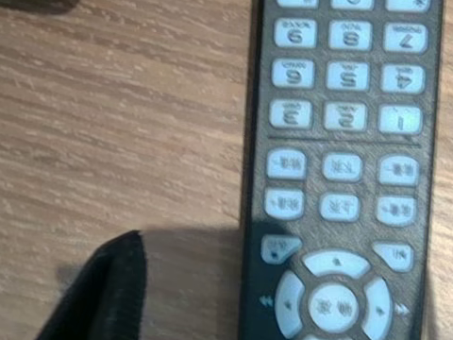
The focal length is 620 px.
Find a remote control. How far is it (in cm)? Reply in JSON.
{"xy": [346, 63], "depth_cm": 15.8}
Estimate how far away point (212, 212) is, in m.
0.18
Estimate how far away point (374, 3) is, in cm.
15.7
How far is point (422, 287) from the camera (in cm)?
15.6
